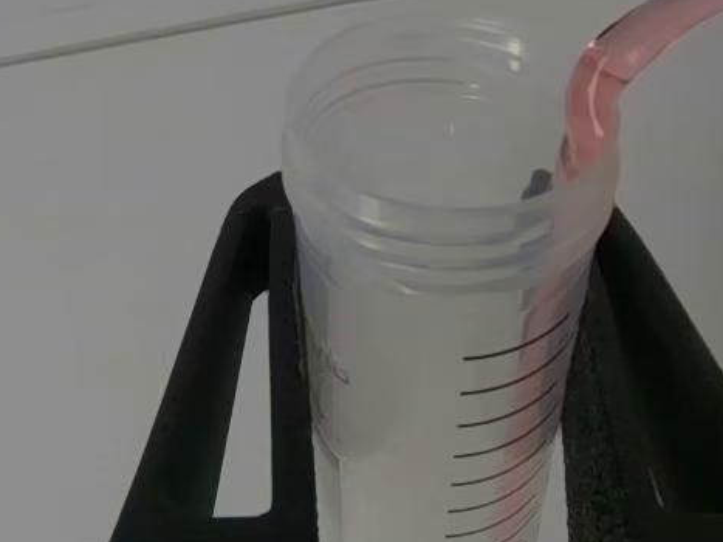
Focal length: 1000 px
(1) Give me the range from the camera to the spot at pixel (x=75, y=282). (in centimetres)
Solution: about 37.8 centimetres
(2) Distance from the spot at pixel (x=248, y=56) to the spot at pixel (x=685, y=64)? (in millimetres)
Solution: about 171 millimetres
